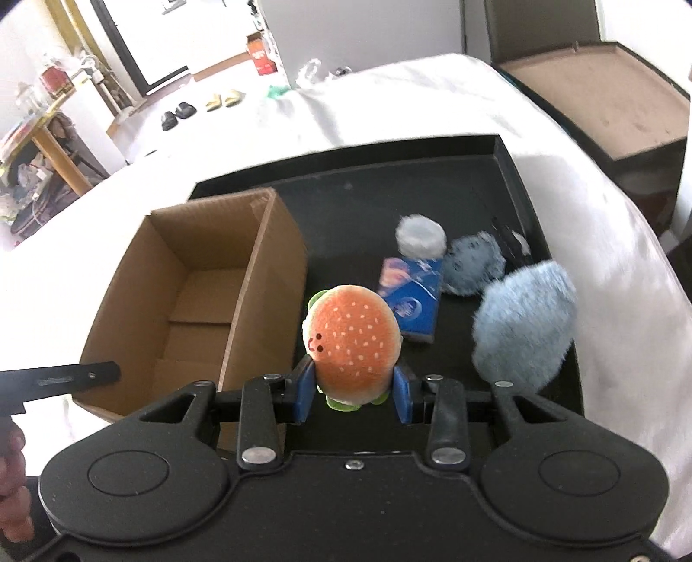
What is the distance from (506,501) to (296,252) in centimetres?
25.9

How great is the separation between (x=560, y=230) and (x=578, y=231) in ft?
0.069

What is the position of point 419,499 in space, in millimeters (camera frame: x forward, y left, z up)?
(45, -11, -37)

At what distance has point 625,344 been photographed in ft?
0.687

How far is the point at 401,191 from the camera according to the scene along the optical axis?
34.5cm

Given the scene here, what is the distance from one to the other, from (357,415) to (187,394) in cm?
17.7

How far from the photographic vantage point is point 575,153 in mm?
320

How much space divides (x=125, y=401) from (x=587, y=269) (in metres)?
0.448

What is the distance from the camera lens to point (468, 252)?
0.270 m

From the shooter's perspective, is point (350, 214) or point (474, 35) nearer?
point (350, 214)

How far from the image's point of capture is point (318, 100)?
50.8 centimetres

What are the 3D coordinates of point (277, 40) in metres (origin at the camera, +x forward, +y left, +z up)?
(1.086, 0.342, 1.072)

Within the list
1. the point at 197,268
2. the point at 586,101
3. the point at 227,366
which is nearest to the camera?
the point at 227,366

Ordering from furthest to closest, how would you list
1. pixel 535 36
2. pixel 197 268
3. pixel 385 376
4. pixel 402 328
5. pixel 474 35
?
pixel 474 35
pixel 535 36
pixel 197 268
pixel 402 328
pixel 385 376

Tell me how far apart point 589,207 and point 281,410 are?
36.2 centimetres

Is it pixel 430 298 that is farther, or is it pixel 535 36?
pixel 535 36

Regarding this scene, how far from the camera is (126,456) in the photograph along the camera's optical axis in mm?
46

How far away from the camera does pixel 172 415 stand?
0.244ft

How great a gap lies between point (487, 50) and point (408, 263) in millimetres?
1464

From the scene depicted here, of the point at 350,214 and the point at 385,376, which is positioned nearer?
the point at 385,376

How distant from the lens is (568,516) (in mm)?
33

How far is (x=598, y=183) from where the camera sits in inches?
11.45

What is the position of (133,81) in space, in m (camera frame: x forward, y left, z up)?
(2.108, 2.161, 1.977)
